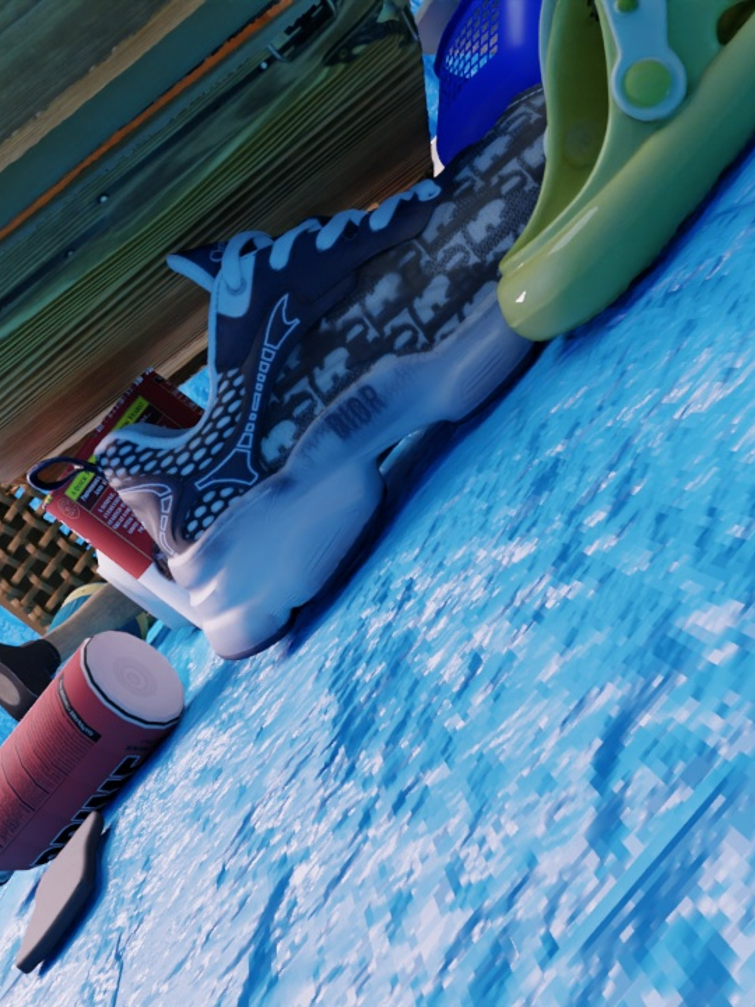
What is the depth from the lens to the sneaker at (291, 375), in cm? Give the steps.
Edges: (546, 113), (127, 586)
Actual size parallel to the image plane: about 25.1 cm
Apparent size = sqrt((546 - 127)^2 + (586 - 113)^2) = 632 px
Focal length: about 1280 px
Distance from the camera = focal length * actual size / apparent size = 1280 * 25.1 / 632 = 50.8 cm
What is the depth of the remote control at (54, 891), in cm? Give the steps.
Edges: (102, 816), (23, 972)
Actual size parallel to the image plane: about 7.5 cm
Apparent size = sqrt((102 - 23)^2 + (972 - 816)^2) = 175 px
Distance from the camera = focal length * actual size / apparent size = 1280 * 7.5 / 175 = 54.9 cm
